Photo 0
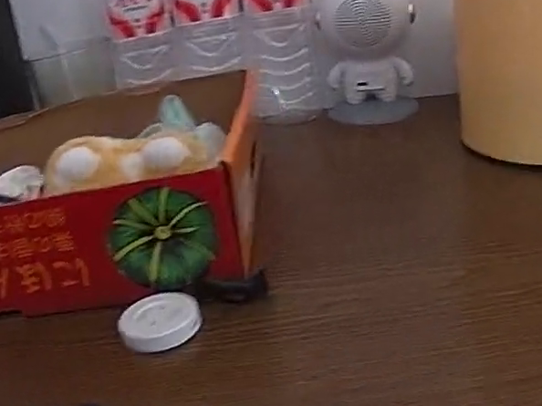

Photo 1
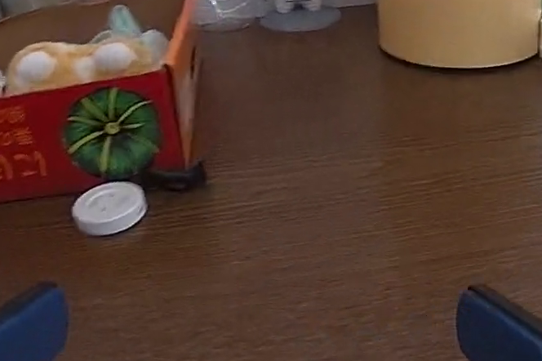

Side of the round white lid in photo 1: left.
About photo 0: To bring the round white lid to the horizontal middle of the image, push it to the right.
